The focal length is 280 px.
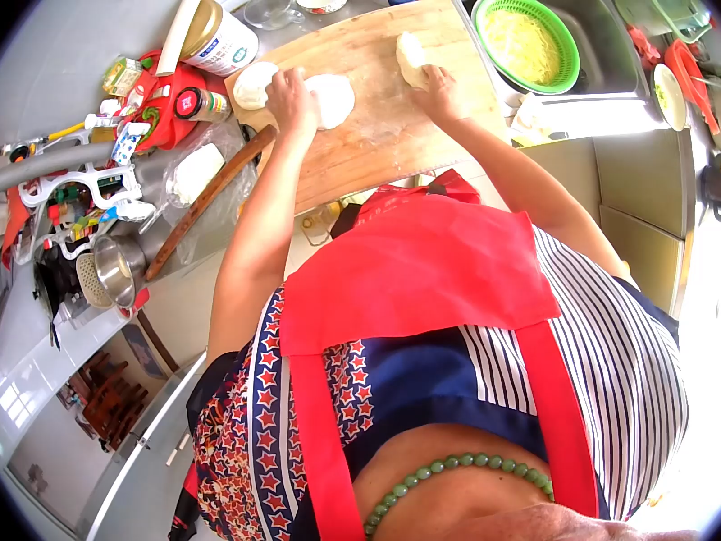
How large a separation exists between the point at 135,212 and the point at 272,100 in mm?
494

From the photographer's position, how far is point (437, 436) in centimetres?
12.7

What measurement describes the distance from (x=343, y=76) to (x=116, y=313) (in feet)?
8.516

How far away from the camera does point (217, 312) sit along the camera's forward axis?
0.273 metres

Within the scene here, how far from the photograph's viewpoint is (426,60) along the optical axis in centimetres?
38.1

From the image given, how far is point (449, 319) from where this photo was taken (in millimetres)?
163

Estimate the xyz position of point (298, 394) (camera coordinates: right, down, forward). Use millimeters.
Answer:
(-40, 80, 163)

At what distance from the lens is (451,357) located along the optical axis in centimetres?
15.2

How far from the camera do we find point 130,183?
54.8 centimetres

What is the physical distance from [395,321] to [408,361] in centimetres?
2.8

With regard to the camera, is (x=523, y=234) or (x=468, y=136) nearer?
(x=523, y=234)

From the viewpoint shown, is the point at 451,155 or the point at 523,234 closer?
the point at 523,234

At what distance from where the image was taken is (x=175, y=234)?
58.0 centimetres

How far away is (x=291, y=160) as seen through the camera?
1.172 ft

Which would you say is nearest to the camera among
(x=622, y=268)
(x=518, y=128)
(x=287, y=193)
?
(x=622, y=268)

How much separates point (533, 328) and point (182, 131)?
26.49 inches

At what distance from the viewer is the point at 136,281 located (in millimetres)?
609

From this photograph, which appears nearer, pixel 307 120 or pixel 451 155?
pixel 307 120

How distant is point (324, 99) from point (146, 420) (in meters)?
2.126

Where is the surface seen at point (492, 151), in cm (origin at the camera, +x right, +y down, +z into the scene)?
(18.3, -16.6, 33.1)

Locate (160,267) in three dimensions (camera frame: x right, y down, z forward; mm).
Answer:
(-569, -7, 641)

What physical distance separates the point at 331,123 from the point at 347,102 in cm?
4.8

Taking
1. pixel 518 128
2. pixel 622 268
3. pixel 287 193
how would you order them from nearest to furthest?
pixel 622 268 < pixel 287 193 < pixel 518 128
